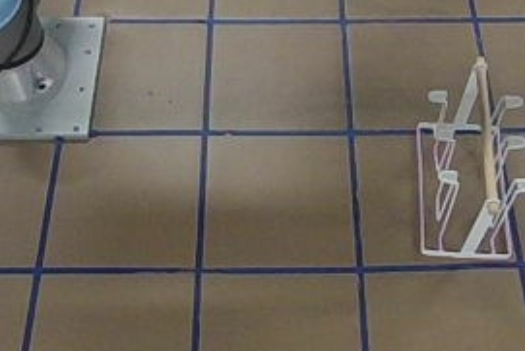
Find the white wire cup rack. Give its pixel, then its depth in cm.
(465, 194), 111.7 cm
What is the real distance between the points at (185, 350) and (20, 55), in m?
0.520
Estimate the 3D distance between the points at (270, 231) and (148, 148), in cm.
24.8
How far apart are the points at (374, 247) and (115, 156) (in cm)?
44.0
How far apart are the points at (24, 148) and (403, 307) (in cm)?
65.4
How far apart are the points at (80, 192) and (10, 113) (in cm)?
19.3
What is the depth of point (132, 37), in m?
1.279
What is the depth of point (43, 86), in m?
1.181
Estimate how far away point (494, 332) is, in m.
1.009
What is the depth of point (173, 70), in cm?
124.5
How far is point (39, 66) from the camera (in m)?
1.162
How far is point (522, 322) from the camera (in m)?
1.018
